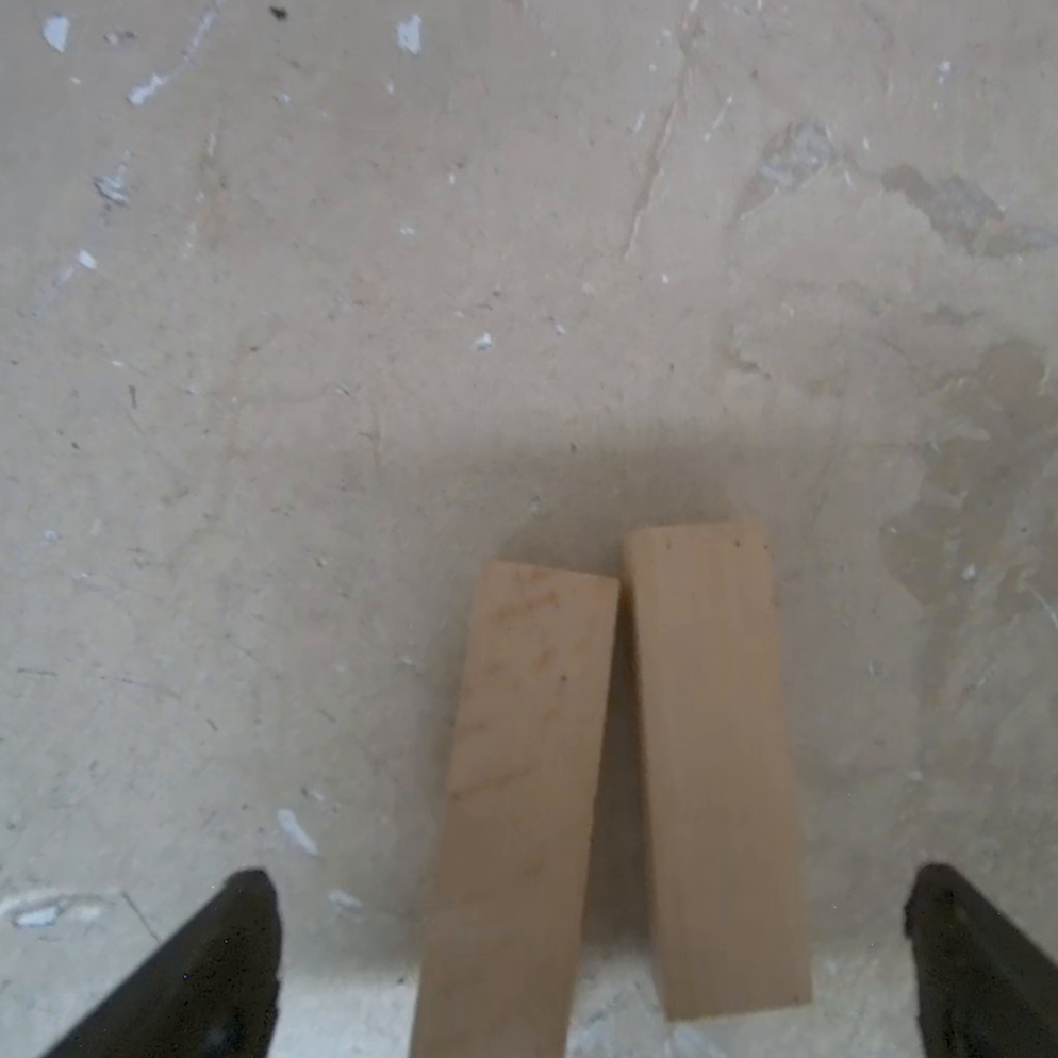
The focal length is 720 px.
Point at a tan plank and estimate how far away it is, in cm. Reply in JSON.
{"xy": [502, 926], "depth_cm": 11.3}
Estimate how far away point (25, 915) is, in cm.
12.3
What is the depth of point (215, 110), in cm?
14.8
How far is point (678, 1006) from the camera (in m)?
0.116
